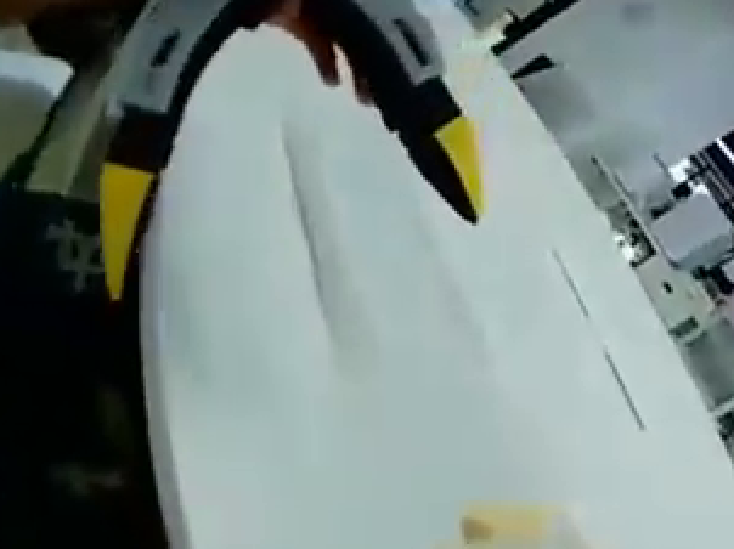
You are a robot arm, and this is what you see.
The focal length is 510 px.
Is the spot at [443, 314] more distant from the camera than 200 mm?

yes

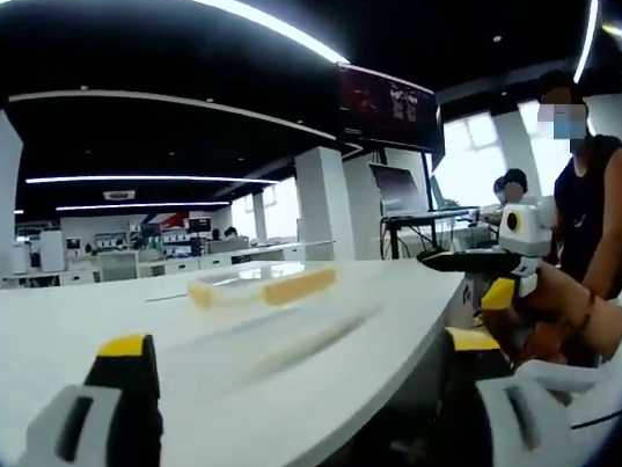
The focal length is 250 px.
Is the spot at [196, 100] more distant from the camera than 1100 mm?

yes

